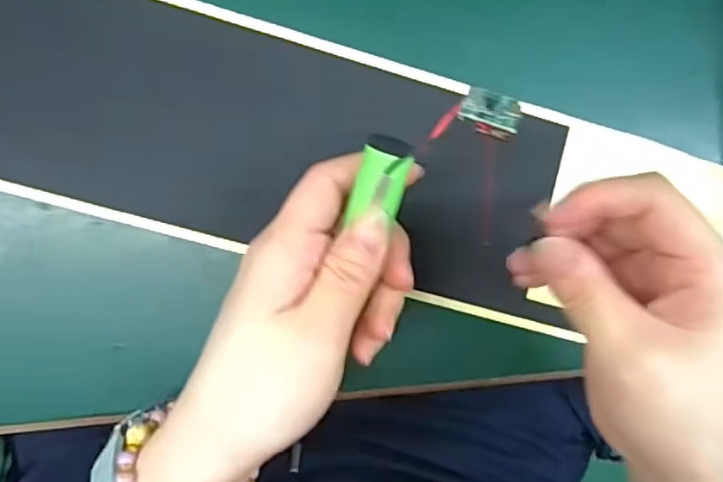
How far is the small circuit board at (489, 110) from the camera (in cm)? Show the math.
Edge pixels: (459, 104), (520, 122)
True size ~ 2.2 cm
Apparent size = sqrt((520 - 459)**2 + (122 - 104)**2) = 64 px
Focal length ~ 630 px
Depth = focal length * true size / apparent size = 630 * 2.2 / 64 = 21.7 cm
